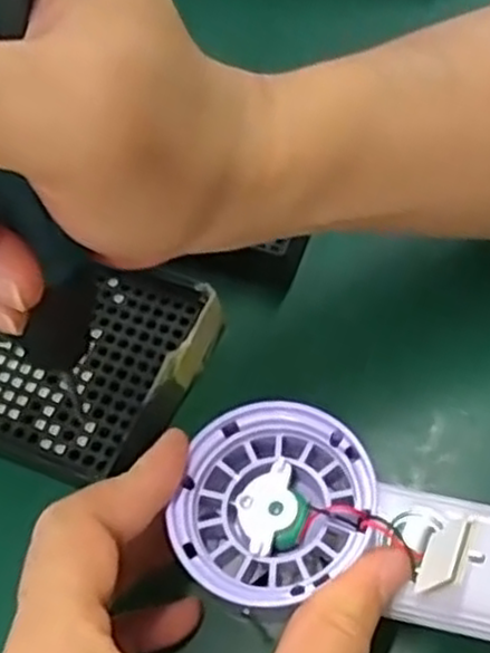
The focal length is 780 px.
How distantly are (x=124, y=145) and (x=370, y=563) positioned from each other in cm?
13.1

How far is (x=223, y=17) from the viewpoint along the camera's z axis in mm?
461

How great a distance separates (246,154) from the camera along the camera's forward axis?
197 millimetres

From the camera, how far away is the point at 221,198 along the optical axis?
19.7cm

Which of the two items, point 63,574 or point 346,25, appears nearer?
point 63,574

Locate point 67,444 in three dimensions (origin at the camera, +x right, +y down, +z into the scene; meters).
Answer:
(-0.065, 0.045, 0.298)

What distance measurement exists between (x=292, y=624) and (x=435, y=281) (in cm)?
19.4

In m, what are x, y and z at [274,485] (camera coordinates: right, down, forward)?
(0.010, 0.050, 0.244)

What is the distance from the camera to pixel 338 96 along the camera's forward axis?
0.214m

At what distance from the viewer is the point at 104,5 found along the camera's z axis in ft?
0.547

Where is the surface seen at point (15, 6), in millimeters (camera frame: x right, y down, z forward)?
(-44, -62, 164)

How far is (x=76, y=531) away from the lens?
204mm

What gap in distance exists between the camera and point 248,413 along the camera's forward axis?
0.809ft

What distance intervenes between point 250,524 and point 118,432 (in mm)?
80

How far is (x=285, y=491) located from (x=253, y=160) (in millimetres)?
103

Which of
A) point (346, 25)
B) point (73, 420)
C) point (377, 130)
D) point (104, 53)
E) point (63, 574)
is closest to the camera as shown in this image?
point (104, 53)

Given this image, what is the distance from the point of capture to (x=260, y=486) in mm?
244

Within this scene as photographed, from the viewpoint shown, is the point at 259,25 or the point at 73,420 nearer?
the point at 73,420

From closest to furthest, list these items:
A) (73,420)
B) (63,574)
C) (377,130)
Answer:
(63,574) → (377,130) → (73,420)

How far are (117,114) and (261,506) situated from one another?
0.429 ft

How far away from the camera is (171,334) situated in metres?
0.317

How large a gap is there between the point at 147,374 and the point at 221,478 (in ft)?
0.245

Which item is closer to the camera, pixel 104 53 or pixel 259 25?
pixel 104 53
